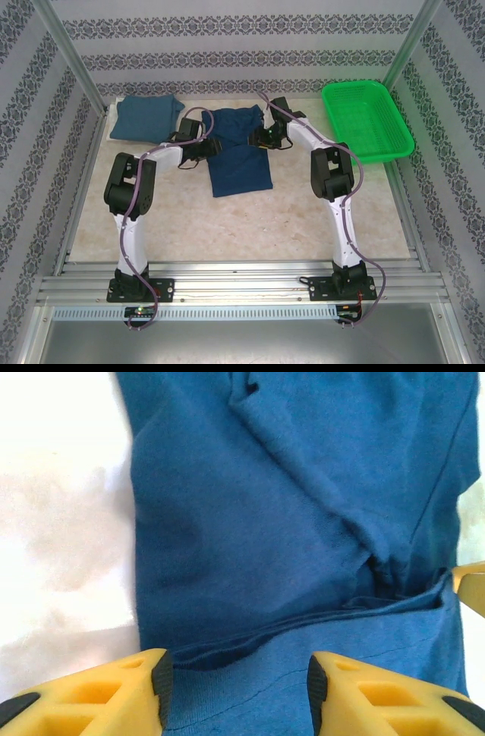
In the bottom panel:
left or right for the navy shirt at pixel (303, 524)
Right
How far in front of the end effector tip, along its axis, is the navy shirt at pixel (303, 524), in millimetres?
61 millimetres
